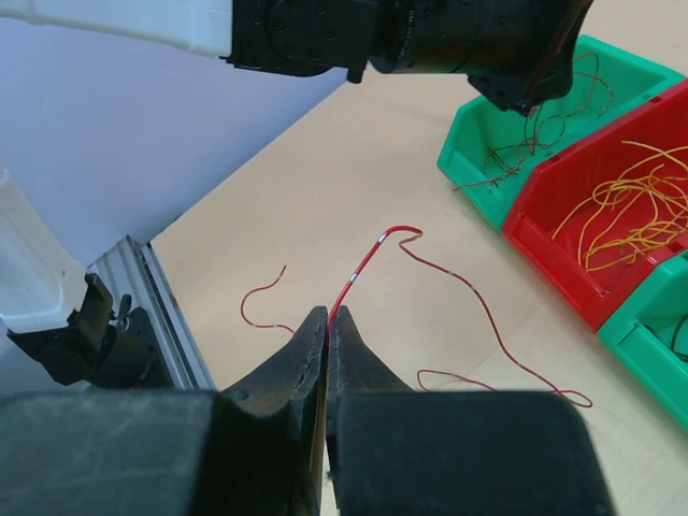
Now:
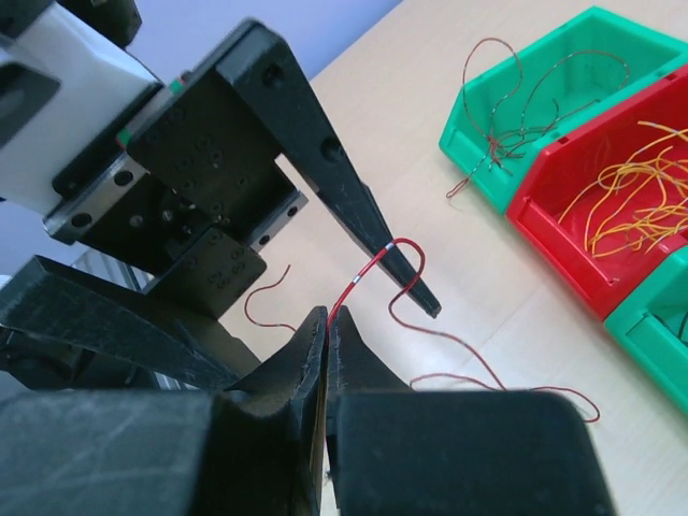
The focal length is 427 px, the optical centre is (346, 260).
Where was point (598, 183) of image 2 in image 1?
[592, 199]
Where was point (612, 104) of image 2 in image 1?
[600, 125]
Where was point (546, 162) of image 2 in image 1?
[539, 180]
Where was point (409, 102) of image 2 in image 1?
[409, 125]
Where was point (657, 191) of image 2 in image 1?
[648, 208]
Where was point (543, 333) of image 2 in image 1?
[539, 346]
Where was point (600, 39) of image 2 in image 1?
[590, 64]
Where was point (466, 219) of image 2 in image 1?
[464, 236]
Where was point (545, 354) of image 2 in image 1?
[541, 365]
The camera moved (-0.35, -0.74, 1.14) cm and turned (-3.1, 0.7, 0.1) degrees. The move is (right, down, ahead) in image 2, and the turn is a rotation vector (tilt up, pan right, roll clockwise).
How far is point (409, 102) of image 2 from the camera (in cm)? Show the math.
Same point in image 1: (409, 125)
Lens distortion: small
Without the rotation = (409, 125) rotated by (3.1, -0.7, -0.1) degrees = (405, 99)
Parallax in x = 405 − 409 = -4 px, too small to triangulate
Depth by eye ≈ 55.2 cm
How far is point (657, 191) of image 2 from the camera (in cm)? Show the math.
Same point in image 1: (648, 208)
Lens distortion: small
Without the rotation = (648, 208) rotated by (3.1, -0.7, -0.1) degrees = (643, 184)
Parallax in x = 643 − 657 = -14 px
Pixels from centre = 643 − 346 = 297 px
Depth = (focal length × move right − pixels from centre × move ahead) ÷ parallax = (427 × (-0.35) − 297 × 1.14) ÷ (-14) = (-149.45 − 338.58) ÷ (-14) = -488.03 ÷ (-14) = 34.9 cm
